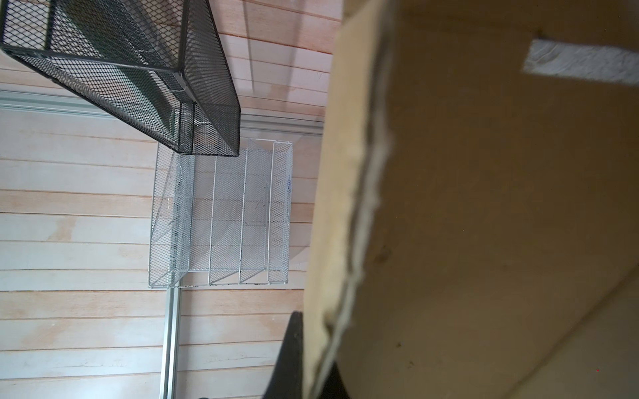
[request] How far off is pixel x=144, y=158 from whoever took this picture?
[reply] 0.615 m.
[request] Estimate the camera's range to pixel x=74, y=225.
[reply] 0.580 m.
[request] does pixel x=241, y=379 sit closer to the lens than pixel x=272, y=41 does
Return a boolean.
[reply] False
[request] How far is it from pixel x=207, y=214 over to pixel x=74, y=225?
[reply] 0.336 m.
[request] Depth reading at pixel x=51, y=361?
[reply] 0.562 m.
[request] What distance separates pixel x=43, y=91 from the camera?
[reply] 0.543 m.
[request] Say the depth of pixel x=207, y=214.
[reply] 0.611 m.
